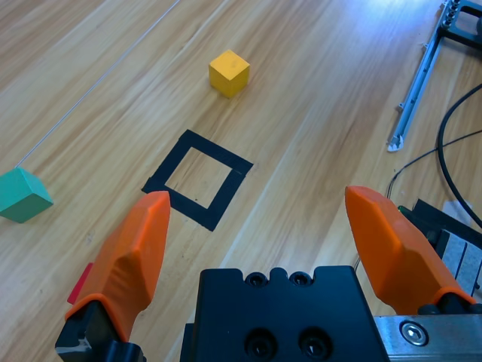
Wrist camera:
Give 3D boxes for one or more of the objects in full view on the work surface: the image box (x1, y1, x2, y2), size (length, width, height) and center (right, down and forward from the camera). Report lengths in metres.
- yellow cube: [209, 50, 250, 98], [0.045, 0.043, 0.040], [-0.017, -0.142, 0.411] m

